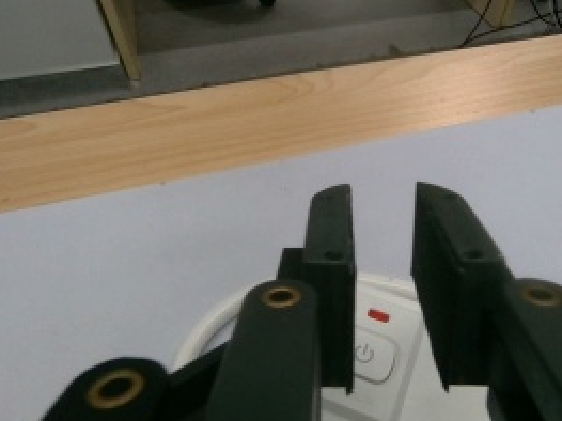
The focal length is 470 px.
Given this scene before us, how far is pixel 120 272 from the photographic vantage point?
7.70 inches

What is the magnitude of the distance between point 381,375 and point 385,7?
169.6cm

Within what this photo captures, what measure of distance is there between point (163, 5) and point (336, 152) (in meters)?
1.646

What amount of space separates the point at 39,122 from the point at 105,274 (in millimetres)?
143

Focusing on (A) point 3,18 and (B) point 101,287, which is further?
(A) point 3,18

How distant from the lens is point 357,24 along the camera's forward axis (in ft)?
5.051

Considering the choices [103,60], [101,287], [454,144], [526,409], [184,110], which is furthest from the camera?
[103,60]

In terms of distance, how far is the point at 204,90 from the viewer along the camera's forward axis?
1.003 feet

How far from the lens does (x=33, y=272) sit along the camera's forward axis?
199mm

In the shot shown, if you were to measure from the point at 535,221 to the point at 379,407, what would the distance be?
0.401ft

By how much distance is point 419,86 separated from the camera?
0.299 m

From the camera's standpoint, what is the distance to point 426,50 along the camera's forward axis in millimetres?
1423

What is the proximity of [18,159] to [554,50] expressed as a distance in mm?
362

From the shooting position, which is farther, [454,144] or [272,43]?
[272,43]

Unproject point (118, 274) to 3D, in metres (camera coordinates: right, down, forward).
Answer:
(-0.064, 0.025, 0.195)

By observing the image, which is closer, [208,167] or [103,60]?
[208,167]

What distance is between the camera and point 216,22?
1573 millimetres

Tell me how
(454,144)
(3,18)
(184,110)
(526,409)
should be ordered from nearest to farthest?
(526,409) → (454,144) → (184,110) → (3,18)

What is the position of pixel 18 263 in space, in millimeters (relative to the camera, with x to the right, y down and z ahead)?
(-105, 21, 201)

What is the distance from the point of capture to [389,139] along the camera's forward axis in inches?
9.34

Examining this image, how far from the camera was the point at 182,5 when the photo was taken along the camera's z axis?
165.7 centimetres

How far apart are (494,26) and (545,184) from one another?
1.519 meters

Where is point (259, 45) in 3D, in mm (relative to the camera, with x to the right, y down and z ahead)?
(-65, -524, 1477)
